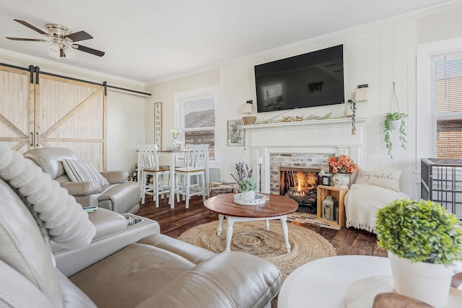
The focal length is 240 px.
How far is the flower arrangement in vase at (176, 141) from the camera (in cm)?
446.9
